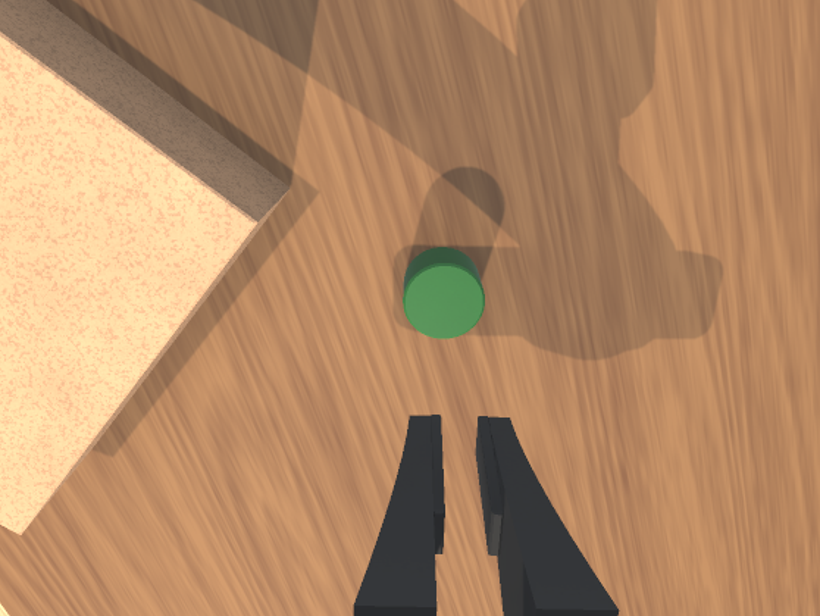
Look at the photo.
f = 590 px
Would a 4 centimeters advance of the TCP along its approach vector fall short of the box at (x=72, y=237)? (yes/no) yes
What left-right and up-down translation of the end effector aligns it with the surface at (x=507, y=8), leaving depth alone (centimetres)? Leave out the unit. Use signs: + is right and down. (2.2, -9.8)
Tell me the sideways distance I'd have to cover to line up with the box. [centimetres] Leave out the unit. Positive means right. -11.8
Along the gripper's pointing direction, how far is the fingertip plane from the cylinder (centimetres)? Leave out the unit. 9.5
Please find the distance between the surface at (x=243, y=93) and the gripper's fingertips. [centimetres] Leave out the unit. 15.5
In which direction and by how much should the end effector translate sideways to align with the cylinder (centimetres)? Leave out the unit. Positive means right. -0.1
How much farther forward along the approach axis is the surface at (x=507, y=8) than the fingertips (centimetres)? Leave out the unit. 11.9
